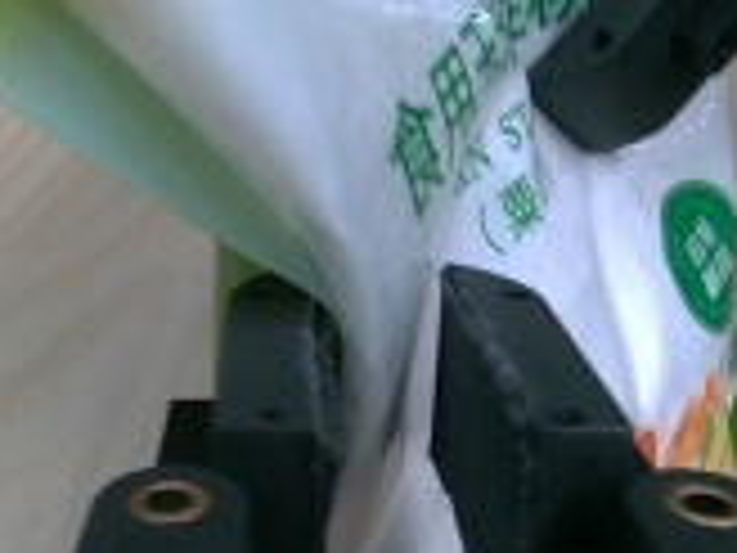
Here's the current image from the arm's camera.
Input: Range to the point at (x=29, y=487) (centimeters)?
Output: Approximately 18.8 cm.
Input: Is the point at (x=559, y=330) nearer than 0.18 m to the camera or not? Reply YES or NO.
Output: YES.
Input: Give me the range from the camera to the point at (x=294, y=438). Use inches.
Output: Approximately 2.9 in.
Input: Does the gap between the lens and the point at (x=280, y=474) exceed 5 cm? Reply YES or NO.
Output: YES.
